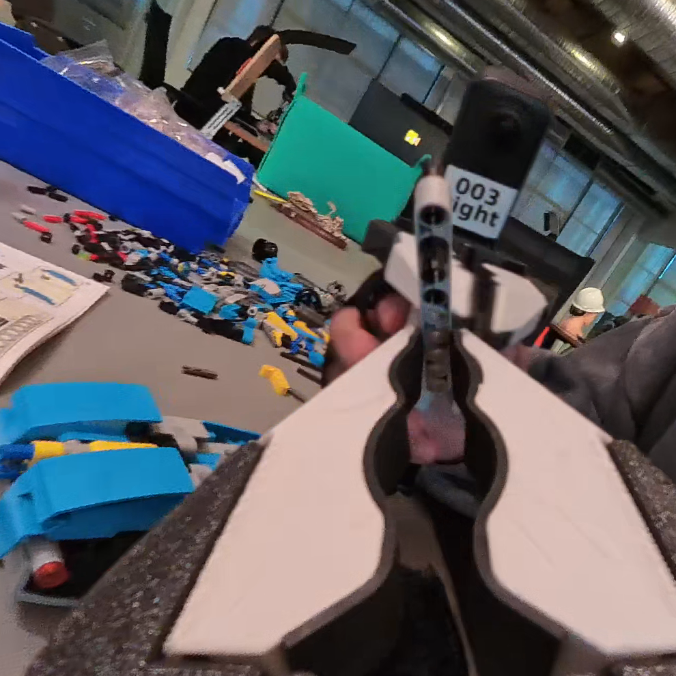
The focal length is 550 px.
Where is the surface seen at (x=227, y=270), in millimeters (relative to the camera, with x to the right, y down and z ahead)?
(-114, -70, 658)

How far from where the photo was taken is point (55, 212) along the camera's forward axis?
1.883ft

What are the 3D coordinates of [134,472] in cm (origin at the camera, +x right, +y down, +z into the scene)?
(-6.5, 4.6, 19.6)

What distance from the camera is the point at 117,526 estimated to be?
0.192 m

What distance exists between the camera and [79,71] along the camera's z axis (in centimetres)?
69.1

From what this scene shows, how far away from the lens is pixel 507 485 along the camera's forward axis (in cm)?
8.0

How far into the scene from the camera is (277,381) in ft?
1.465

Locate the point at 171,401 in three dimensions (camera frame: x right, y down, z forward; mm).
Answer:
(-97, 42, 360)

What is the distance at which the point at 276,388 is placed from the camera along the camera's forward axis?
445mm

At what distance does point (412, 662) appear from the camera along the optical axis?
228mm

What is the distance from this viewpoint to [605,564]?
0.065 meters

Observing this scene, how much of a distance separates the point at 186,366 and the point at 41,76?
0.354 metres

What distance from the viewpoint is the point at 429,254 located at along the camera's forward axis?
118mm
